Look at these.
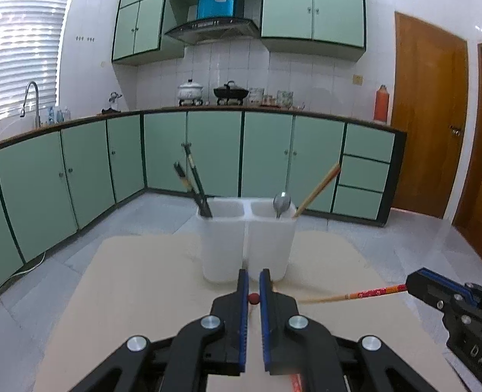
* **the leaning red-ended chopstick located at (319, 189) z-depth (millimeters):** 316
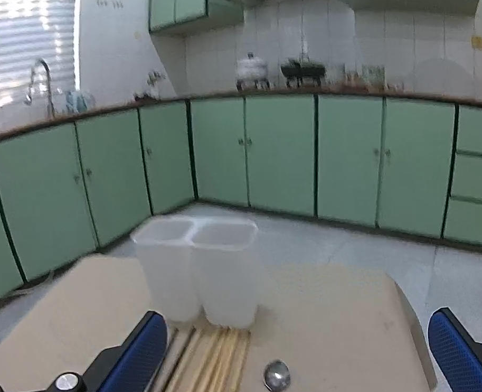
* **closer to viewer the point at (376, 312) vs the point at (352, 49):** point at (376, 312)
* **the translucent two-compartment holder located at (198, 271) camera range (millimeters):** 377
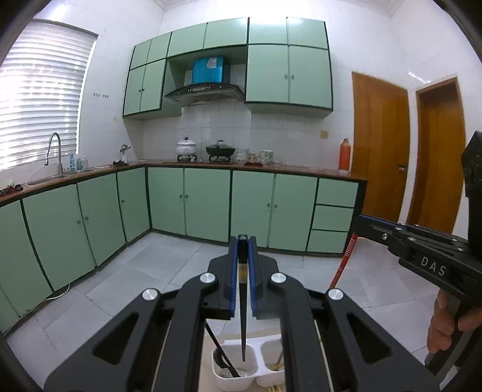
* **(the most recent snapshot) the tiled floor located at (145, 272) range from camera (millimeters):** 1263
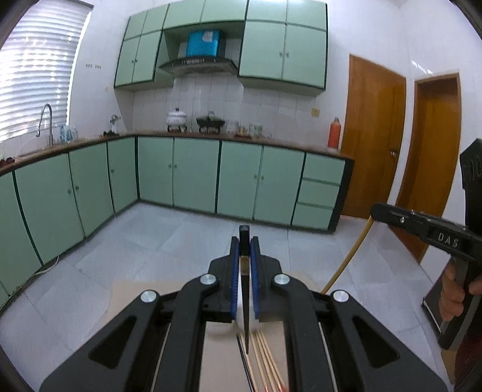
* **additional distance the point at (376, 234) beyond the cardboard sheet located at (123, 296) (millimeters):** 1457
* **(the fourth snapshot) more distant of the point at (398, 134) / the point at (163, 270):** point at (398, 134)
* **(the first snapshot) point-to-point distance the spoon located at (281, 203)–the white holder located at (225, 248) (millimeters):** 120
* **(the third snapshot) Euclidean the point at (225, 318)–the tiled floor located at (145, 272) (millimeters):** 1528
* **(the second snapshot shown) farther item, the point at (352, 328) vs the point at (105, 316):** point at (105, 316)
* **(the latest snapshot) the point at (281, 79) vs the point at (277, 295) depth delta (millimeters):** 1361
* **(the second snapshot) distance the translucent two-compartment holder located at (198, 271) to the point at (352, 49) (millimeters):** 2069
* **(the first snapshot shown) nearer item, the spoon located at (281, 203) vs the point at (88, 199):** spoon located at (281, 203)
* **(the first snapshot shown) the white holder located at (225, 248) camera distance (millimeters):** 348
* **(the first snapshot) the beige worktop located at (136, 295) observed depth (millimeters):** 334
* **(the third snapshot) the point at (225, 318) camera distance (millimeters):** 66
